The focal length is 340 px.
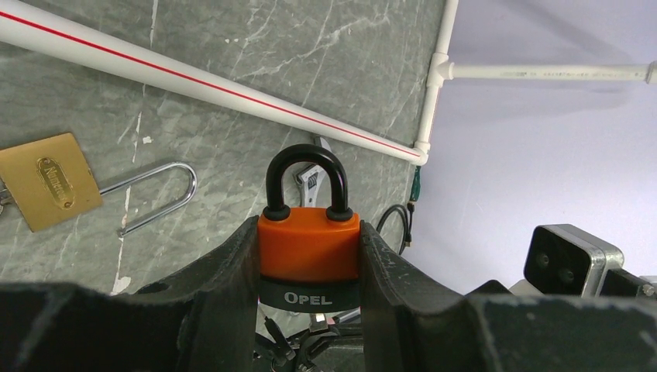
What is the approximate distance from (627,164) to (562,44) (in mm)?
259

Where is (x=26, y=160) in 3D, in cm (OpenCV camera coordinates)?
(-18.9, -1.8, 20.8)

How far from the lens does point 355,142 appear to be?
1.647 ft

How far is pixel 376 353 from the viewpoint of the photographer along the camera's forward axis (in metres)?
0.097

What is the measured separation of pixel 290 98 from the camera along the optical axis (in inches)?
15.78

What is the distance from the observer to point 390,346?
0.247 ft

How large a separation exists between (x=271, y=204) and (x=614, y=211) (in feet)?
2.315

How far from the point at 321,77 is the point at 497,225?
19.66 inches

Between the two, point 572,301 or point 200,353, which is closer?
point 572,301

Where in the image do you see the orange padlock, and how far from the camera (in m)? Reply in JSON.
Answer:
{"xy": [308, 248], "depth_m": 0.129}

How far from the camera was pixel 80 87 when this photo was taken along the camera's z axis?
0.773 feet

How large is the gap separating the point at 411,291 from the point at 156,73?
0.255 meters

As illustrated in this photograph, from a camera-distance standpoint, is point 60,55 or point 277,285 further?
point 60,55

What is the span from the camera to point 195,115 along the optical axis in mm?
309

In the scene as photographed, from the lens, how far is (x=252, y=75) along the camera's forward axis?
1.154ft

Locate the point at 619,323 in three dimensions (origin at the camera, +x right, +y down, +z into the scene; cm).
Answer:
(2.9, 1.3, 3.2)

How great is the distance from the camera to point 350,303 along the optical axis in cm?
13.8

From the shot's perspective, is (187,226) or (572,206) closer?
(187,226)
